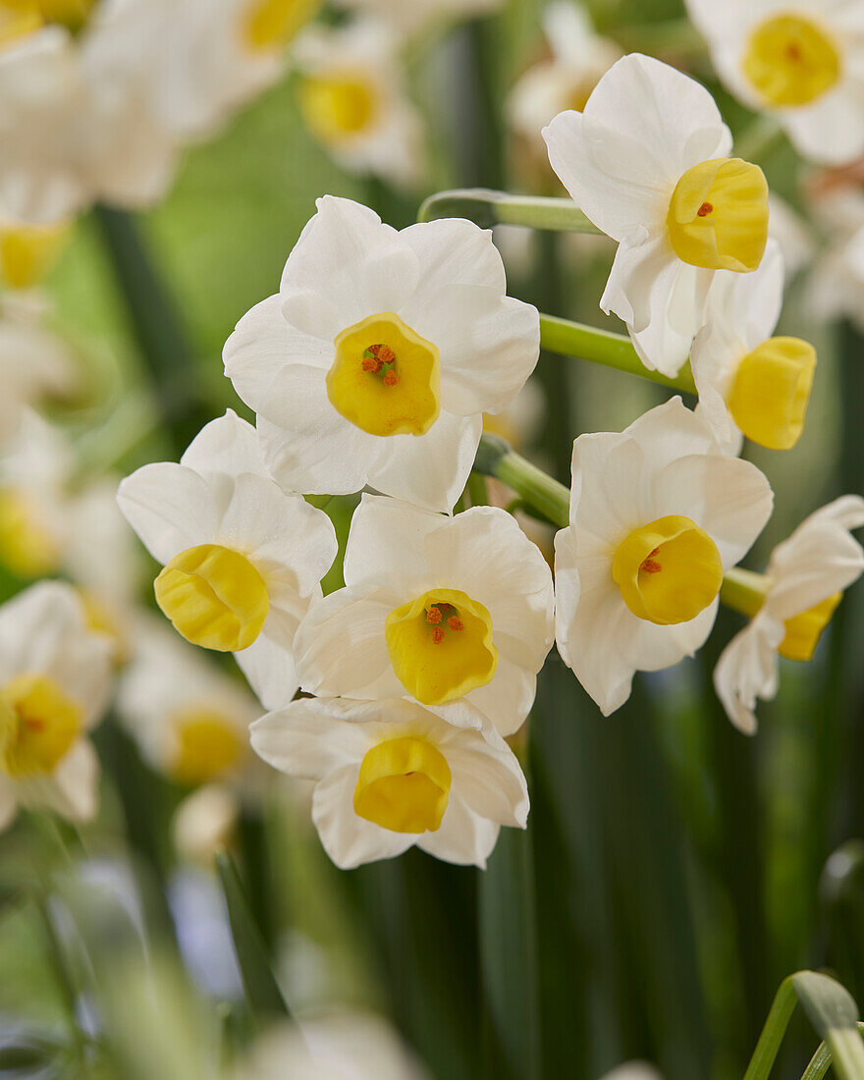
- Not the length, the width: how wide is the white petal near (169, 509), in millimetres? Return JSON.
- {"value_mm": 14}
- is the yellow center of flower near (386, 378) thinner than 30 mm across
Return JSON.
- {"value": true}
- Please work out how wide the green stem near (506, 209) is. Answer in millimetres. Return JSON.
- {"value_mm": 4}
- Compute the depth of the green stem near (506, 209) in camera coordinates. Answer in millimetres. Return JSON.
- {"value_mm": 206}
